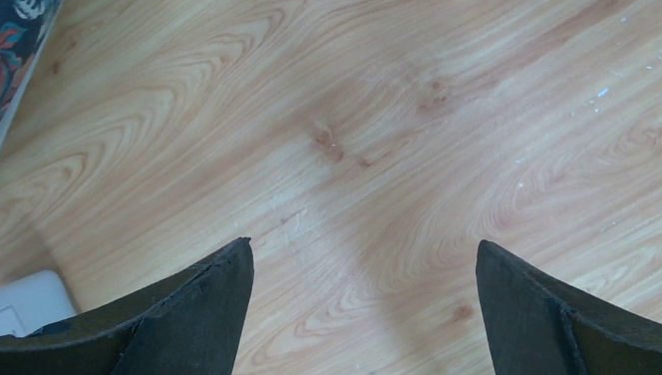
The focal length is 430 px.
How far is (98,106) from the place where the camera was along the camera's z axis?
0.340m

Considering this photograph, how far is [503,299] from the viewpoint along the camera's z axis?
11.6cm

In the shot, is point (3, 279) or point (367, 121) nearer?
point (367, 121)

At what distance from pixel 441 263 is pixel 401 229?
0.136 feet

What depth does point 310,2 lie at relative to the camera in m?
0.318

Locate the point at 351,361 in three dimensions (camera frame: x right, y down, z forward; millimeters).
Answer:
(17, 141, 344)

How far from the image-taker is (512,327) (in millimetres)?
108

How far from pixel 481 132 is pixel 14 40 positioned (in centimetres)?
29.2

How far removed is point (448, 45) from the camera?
1.025 feet

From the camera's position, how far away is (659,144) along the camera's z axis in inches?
12.00

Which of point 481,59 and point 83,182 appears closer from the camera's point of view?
point 481,59

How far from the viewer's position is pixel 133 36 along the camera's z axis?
0.332 metres

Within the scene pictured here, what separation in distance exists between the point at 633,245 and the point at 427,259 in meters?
0.162

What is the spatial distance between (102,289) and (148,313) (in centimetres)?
31.4

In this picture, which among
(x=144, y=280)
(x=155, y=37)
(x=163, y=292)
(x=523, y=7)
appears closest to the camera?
(x=163, y=292)

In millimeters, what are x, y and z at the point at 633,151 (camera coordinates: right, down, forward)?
(230, -28, 307)

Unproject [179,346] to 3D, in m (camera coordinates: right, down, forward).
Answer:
(-0.031, 0.033, 0.092)

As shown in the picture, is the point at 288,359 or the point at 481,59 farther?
the point at 288,359

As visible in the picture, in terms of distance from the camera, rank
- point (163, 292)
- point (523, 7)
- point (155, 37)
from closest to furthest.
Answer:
point (163, 292), point (523, 7), point (155, 37)

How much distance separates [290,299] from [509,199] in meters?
0.188

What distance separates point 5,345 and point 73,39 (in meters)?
0.335

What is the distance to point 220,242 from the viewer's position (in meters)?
0.343

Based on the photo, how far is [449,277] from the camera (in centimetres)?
33.0
